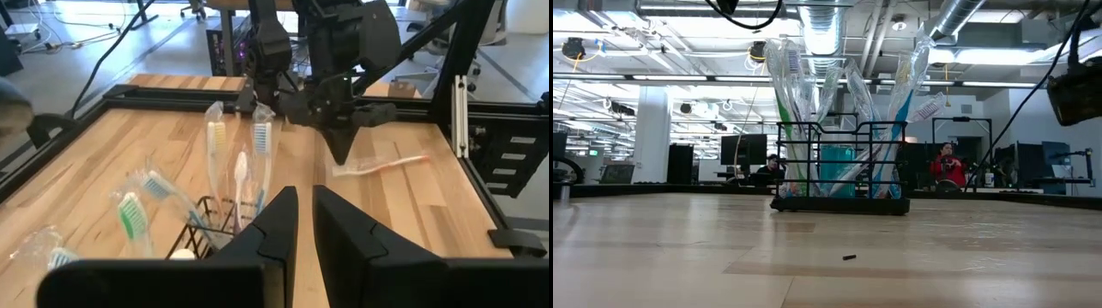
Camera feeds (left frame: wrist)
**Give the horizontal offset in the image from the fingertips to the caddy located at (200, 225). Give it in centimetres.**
Left 8.8 centimetres

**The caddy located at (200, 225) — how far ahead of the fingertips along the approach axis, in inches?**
~5.8 inches

